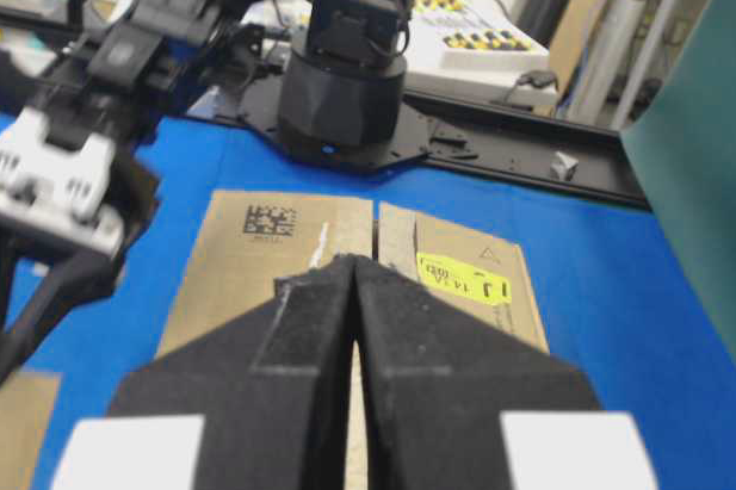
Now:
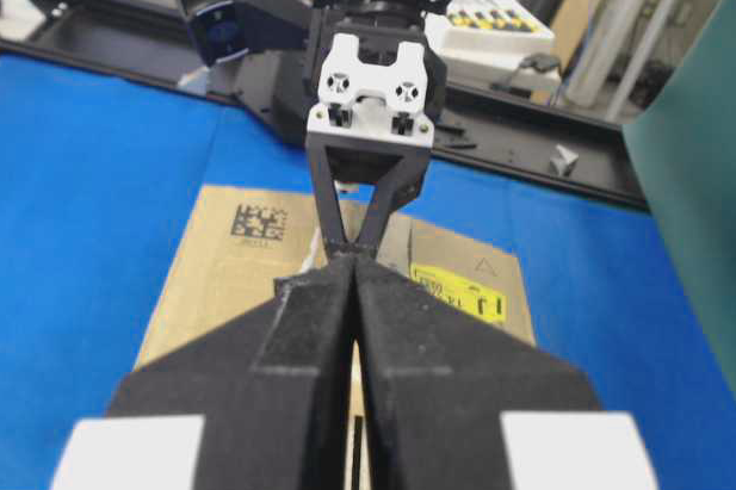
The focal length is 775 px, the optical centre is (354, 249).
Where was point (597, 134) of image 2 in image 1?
[596, 141]
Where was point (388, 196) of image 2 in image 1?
moved
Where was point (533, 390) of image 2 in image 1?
on the gripper
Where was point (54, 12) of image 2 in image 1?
[64, 50]
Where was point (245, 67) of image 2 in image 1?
[249, 90]
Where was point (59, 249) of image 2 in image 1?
hidden
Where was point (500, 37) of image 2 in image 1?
[496, 56]
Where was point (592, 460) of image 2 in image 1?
on the gripper
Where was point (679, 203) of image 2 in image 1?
[679, 199]
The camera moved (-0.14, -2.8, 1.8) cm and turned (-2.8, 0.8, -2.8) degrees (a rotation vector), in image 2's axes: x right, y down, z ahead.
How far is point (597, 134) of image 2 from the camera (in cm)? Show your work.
Same point in image 1: (596, 141)
Lens distortion: small
With the camera's turn undone = (596, 141) rotated by (2.8, -0.8, 2.8) degrees = (592, 114)
Shift in y = 114 − 134 = -20 px
Pixels from centre = 114 − 249 = -135 px
Depth = (focal length × move down − pixels from centre × move ahead) / shift = (775 × (-2.8) − (-135) × 1.8) / (-20) = (-2170 − (-243)) / (-20) = -1927 / (-20) = 96.3 cm
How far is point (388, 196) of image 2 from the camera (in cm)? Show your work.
Same point in image 1: it moved, so can't triangulate
Depth by eye ≈ 38.4 cm
